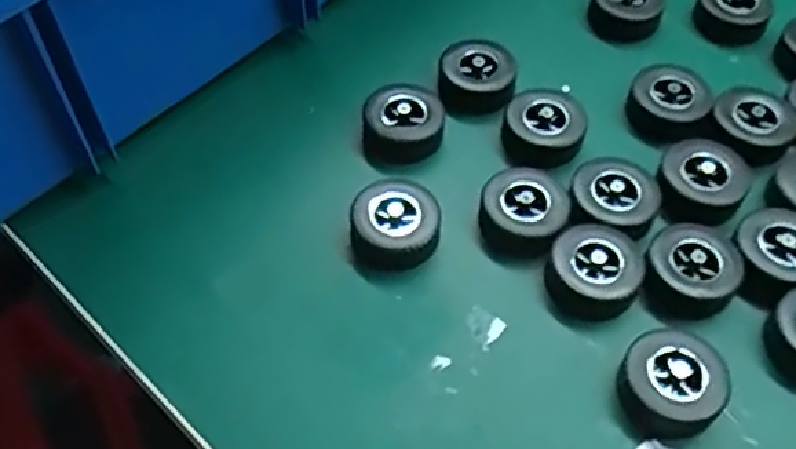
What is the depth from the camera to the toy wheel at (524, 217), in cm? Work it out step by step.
Edge pixels: (478, 212), (570, 212)
True span across the view ≈ 4.0 cm
Span in pixels = 570 - 478 = 92 px
Focal length ≈ 780 px
Depth = focal length · true span / span in pixels = 780 · 4.0 / 92 = 33.9 cm
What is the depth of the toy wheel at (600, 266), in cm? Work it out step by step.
Edge pixels: (544, 272), (645, 272)
True span across the view ≈ 4.2 cm
Span in pixels = 645 - 544 = 101 px
Depth = focal length · true span / span in pixels = 780 · 4.2 / 101 = 32.4 cm
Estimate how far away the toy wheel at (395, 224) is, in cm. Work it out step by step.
Edge pixels: (349, 224), (440, 224)
True span across the view ≈ 3.9 cm
Span in pixels = 440 - 349 = 91 px
Depth = focal length · true span / span in pixels = 780 · 3.9 / 91 = 33.4 cm
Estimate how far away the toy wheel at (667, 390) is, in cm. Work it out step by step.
Edge pixels: (616, 383), (730, 383)
True span across the view ≈ 4.3 cm
Span in pixels = 730 - 616 = 114 px
Depth = focal length · true span / span in pixels = 780 · 4.3 / 114 = 29.4 cm
